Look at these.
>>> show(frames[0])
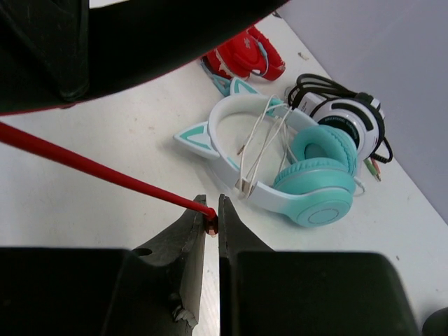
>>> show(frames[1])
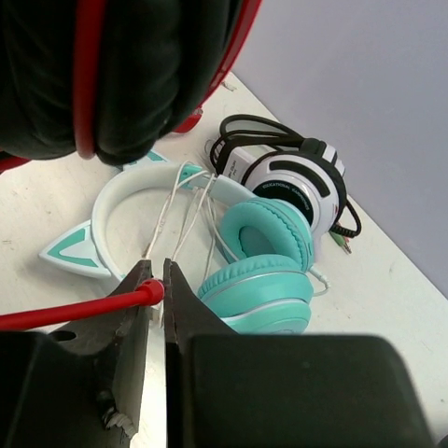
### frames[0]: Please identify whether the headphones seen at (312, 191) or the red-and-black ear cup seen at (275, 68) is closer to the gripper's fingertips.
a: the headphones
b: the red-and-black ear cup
a

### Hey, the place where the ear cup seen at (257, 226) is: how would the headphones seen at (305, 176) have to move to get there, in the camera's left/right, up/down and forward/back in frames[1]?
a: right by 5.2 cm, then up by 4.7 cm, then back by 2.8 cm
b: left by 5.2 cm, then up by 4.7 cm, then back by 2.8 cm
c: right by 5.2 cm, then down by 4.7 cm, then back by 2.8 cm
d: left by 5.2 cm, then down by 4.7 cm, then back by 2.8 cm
d

